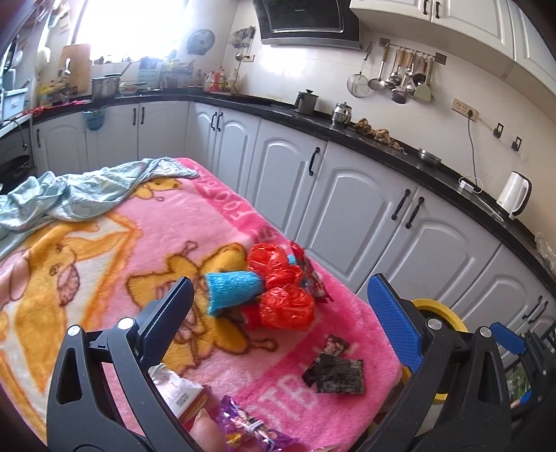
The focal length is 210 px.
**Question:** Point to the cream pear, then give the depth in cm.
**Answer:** No cream pear in view

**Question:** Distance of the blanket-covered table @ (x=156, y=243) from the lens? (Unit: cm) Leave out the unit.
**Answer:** 32.3

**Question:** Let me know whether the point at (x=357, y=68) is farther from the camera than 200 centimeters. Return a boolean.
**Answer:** False

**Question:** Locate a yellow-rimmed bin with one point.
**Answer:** (x=448, y=313)

